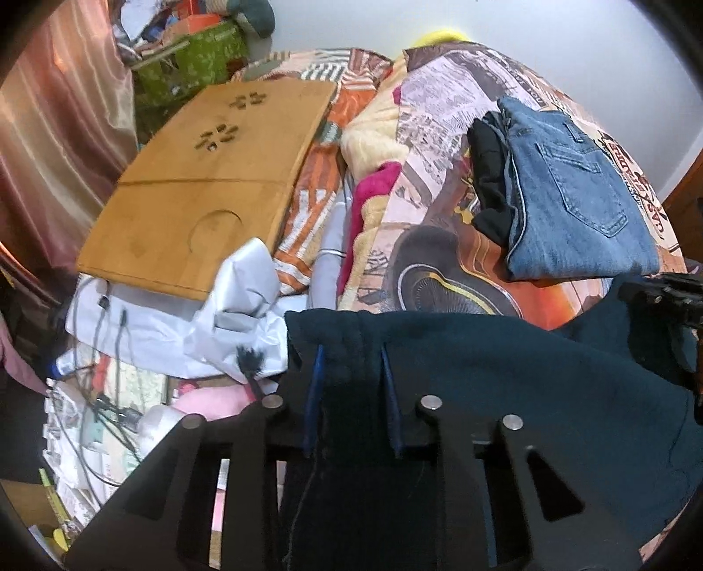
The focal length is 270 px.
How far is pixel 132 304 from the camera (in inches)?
12.21

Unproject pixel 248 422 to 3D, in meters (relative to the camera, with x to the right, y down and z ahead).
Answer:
(-0.029, 0.039, 0.065)

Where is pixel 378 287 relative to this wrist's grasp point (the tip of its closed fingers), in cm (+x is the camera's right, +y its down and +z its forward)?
(1.8, -3.2, 5.0)

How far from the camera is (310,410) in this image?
0.075 meters

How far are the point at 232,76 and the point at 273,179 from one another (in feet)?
2.190

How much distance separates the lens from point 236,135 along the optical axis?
355mm

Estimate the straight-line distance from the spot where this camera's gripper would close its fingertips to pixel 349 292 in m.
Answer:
0.062

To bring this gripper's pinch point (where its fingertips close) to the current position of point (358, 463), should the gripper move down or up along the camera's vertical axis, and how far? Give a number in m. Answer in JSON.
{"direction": "down", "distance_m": 0.039}

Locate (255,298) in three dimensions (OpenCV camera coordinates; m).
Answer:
(-0.093, 0.014, 0.247)

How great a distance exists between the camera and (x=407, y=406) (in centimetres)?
7.6

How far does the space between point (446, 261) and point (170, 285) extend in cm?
27.8

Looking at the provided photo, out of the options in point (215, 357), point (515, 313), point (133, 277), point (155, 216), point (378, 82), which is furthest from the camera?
point (378, 82)

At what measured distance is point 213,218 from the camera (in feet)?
0.931

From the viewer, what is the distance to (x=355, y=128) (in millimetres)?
390

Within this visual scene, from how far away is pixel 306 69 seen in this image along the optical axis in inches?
21.62

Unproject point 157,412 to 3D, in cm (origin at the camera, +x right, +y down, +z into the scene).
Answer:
(-20.1, 13.3, 20.0)

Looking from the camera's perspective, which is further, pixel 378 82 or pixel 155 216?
pixel 378 82

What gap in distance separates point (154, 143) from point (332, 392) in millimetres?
535

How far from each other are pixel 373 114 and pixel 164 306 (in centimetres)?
46.2

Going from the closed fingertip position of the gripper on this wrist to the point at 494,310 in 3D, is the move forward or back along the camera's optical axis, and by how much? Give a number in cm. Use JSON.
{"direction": "forward", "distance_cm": 6.2}

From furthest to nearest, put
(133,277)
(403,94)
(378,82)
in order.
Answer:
(378,82)
(403,94)
(133,277)

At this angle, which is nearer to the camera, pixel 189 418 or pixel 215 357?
pixel 189 418

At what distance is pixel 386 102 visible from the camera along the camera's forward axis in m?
0.425

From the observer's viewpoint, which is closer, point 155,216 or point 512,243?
point 512,243

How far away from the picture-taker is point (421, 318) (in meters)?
0.130

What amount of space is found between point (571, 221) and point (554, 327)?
0.121m

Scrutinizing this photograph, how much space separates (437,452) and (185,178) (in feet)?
1.349
